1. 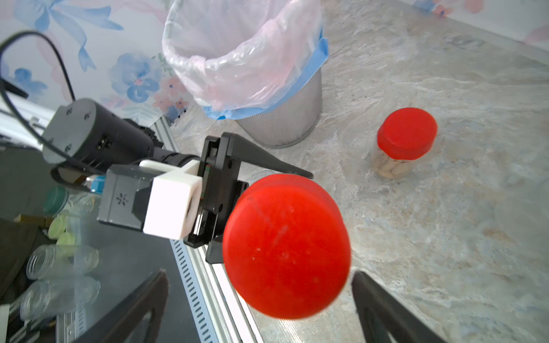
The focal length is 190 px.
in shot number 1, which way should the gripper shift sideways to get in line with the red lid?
right
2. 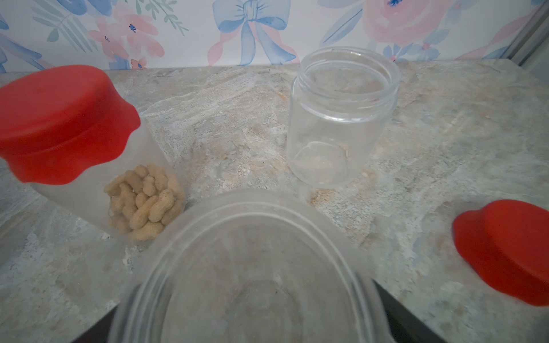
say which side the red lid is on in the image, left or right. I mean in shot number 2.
left
